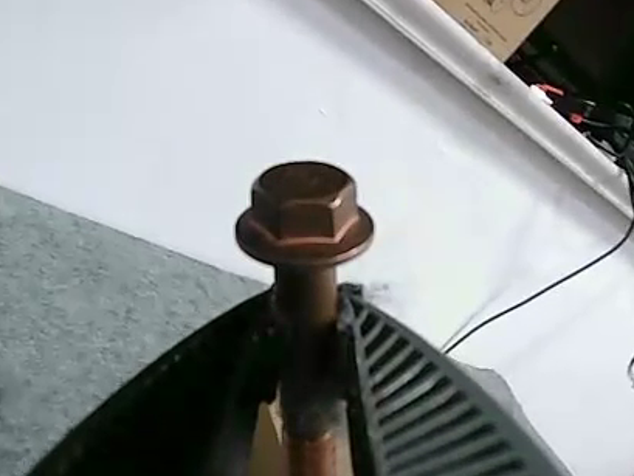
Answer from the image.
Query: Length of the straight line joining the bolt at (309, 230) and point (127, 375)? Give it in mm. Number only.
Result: 287
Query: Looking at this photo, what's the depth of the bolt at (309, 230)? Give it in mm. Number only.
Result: 122
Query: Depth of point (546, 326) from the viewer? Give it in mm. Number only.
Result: 803
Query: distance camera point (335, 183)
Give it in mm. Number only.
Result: 125
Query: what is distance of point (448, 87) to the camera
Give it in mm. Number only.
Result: 570
